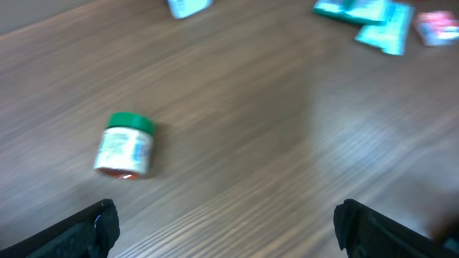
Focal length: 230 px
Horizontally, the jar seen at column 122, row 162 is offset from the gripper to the left.
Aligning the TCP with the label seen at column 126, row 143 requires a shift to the left.
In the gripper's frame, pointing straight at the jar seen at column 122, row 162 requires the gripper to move down.
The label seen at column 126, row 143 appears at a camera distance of 31.1 cm.
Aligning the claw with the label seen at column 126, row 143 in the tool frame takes 13.8 cm left and 8.2 cm down.
